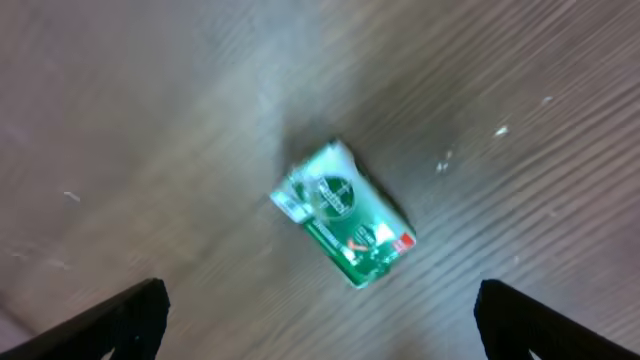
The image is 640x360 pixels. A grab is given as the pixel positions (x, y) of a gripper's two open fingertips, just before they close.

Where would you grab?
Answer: [[305, 240], [389, 175]]

